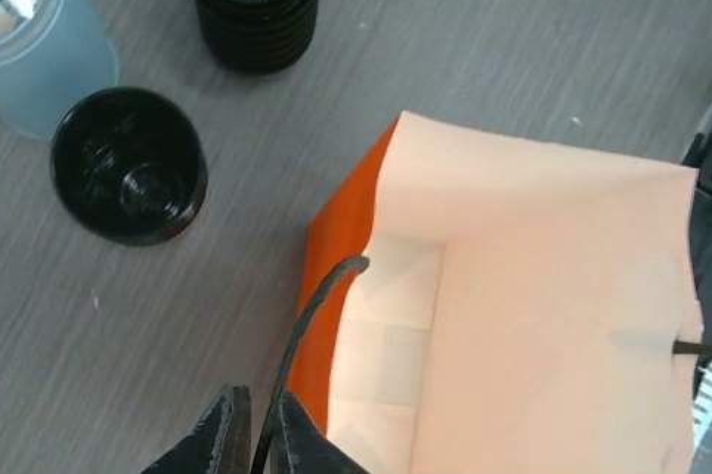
[request] Was the camera aimed too far right to have the black cup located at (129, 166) centred?
A) yes B) no
[reply] A)
[request] If the black cup swapped spots with whatever lies at the centre of the frame, would the centre item head right or left?
A) left B) right
[reply] A)
